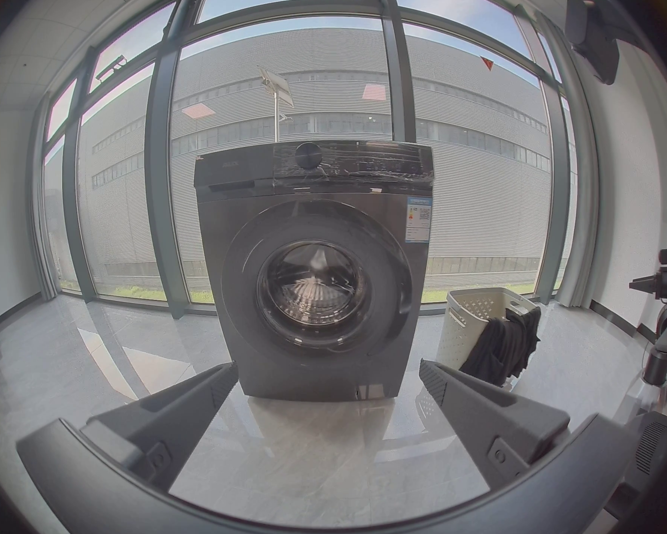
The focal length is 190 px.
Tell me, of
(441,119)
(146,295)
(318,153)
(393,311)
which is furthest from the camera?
(146,295)

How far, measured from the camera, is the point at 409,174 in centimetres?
38.1

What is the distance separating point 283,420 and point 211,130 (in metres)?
1.426

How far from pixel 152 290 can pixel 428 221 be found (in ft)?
5.768

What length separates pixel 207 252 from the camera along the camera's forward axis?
43.1 centimetres

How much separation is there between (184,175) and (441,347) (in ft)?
5.340

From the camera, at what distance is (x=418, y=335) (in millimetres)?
980

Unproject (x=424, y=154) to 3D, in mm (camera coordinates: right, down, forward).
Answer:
(205, -250, 376)

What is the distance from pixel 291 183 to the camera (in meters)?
0.382

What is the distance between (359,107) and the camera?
834 millimetres

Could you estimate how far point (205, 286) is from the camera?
3.720 feet

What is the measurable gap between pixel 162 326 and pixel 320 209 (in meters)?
1.297

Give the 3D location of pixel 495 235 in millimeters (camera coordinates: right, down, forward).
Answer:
(1055, -205, 1047)

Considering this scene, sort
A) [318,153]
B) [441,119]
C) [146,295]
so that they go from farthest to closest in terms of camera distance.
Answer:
[146,295] → [441,119] → [318,153]

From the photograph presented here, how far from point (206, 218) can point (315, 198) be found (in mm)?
269

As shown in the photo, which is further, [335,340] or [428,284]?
[428,284]

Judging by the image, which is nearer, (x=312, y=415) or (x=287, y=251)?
(x=287, y=251)

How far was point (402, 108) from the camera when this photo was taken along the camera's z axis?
29.24 inches

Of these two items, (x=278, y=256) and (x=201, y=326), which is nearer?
(x=278, y=256)

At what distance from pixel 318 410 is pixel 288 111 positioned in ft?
4.394

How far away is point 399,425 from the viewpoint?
1.691 ft

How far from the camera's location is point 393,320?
501mm

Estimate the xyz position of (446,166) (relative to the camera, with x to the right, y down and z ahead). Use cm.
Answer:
(62.4, -54.8, 91.2)
